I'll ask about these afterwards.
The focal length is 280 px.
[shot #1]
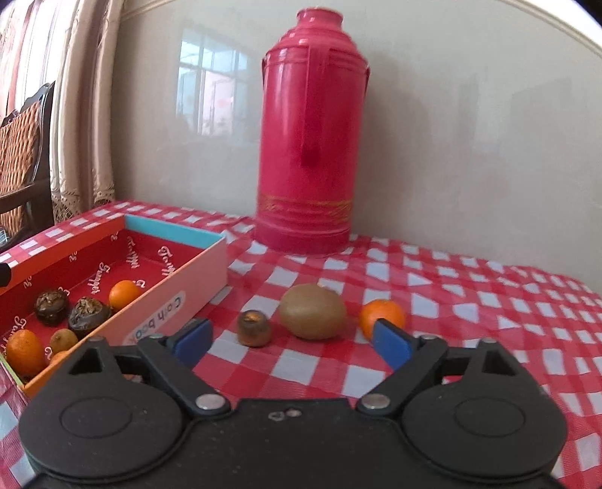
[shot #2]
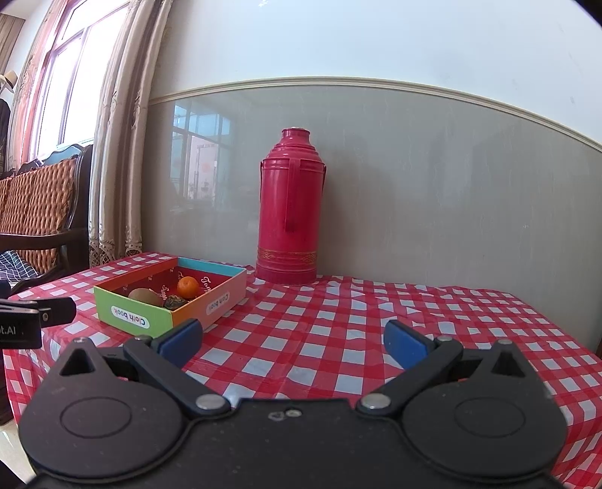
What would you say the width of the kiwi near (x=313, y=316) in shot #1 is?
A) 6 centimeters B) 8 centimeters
A) 6 centimeters
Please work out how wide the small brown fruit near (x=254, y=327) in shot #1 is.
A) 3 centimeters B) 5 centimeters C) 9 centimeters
A) 3 centimeters
